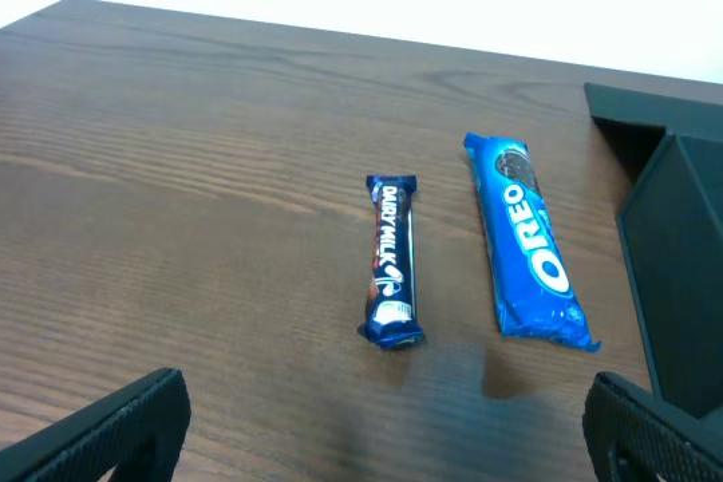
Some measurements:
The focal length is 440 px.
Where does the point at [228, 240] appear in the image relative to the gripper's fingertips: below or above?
In the image, the point at [228, 240] is above the gripper's fingertips.
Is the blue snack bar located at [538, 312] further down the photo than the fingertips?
No.
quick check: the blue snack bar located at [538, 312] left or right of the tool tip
For the blue snack bar located at [538, 312], it's right.
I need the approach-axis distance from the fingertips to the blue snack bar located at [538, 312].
Around 0.128 m forward.
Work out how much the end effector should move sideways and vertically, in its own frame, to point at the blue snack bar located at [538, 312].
The in-plane displacement from the gripper axis to the blue snack bar located at [538, 312] amounts to 0.086 m right and 0.069 m down.
